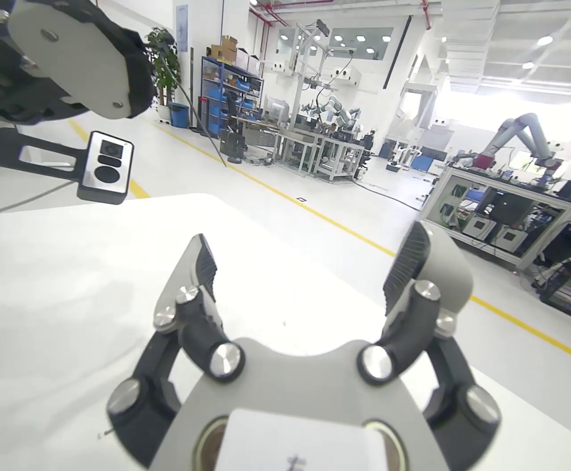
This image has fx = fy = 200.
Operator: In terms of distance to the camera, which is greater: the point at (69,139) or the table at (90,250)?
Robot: the point at (69,139)
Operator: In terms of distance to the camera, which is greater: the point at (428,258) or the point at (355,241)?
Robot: the point at (355,241)
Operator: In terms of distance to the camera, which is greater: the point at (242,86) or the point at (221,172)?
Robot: the point at (242,86)
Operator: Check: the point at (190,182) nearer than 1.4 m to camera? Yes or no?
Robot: no
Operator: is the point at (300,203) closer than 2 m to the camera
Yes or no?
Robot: no
